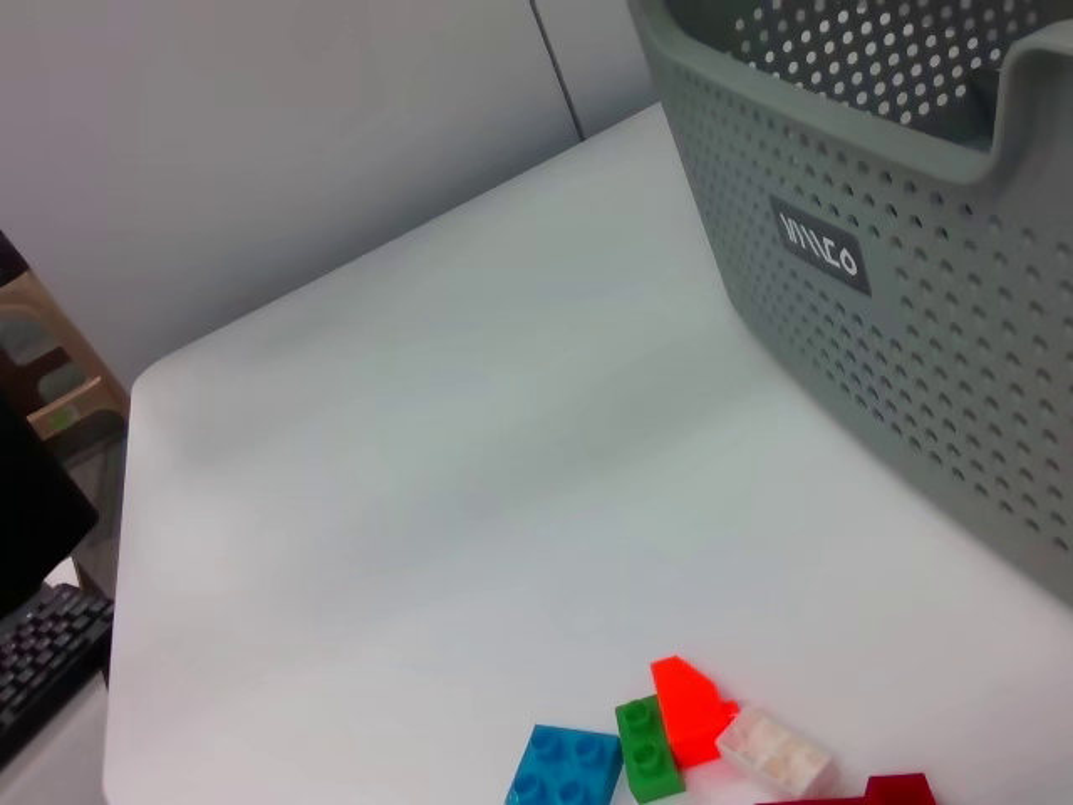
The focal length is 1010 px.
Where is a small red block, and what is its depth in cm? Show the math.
Position in the image: (694, 713)
Opposite edges: (688, 664), (711, 759)
Apparent size = √((711 − 688)² + (759 − 664)²) = 98 px
Real size ≈ 2.9 cm
Depth = focal length × real size ÷ apparent size = 1010 × 2.9 ÷ 98 = 29.9 cm
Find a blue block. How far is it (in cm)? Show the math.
Position in the image: (567, 767)
Opposite edges: (520, 764), (621, 764)
Apparent size = 621 − 520 = 101 px
Real size ≈ 3.3 cm
Depth = focal length × real size ÷ apparent size = 1010 × 3.3 ÷ 101 = 33.0 cm
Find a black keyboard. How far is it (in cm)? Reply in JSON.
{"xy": [54, 646], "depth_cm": 81.6}
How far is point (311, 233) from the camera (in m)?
0.746
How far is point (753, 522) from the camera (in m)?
0.387
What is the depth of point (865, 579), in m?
0.348
